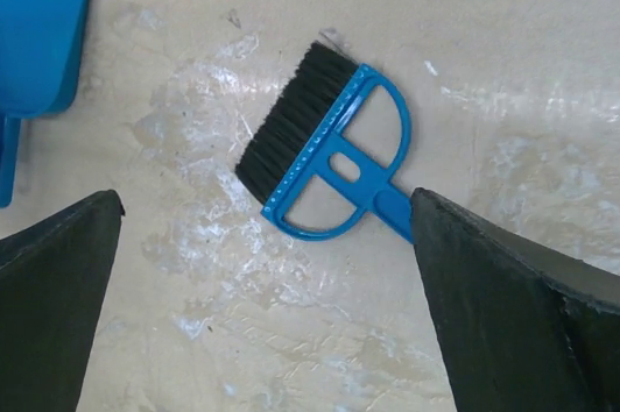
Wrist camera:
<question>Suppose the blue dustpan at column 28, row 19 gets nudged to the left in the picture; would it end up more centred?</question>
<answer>no</answer>
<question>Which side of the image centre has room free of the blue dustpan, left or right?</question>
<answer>right</answer>
